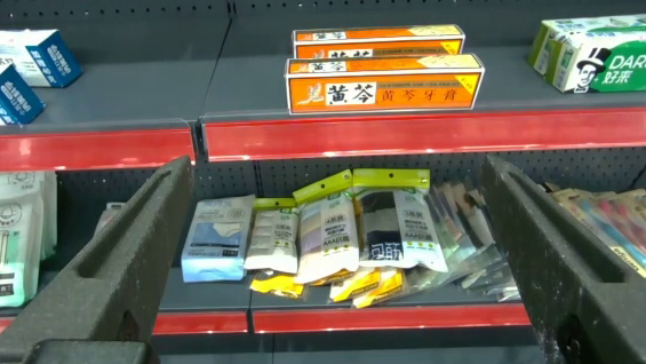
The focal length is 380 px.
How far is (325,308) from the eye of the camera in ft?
2.264

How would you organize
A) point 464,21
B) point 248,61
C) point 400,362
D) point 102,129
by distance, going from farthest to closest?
point 400,362, point 464,21, point 248,61, point 102,129

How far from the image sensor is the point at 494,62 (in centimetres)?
46.8

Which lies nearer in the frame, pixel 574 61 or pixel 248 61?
pixel 574 61

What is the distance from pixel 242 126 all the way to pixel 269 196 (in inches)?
19.55

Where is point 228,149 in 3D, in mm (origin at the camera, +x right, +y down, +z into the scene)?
(-96, -33, 373)

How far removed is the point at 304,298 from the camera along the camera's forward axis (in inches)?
27.55

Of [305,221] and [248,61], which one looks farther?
[305,221]

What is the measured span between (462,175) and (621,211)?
37.3 cm

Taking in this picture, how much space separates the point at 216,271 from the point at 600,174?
3.014 feet

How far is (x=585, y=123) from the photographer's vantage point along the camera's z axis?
0.404 meters

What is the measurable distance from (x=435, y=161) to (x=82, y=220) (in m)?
0.798

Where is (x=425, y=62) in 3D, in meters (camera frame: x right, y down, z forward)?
(0.097, -0.113, 0.359)

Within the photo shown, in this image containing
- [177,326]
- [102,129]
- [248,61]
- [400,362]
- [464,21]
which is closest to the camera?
[102,129]

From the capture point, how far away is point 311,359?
954 mm

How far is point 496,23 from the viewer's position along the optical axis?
0.566 metres

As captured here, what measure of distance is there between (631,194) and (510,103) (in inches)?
30.18

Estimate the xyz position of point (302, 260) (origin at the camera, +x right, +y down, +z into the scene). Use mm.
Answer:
(-40, 150, 711)

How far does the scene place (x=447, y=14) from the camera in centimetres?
59.1

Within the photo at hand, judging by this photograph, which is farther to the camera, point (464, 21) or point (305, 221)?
point (305, 221)

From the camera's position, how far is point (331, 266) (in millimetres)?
680

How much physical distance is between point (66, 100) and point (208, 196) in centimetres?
45.0

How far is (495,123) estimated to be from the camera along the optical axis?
38.8 centimetres
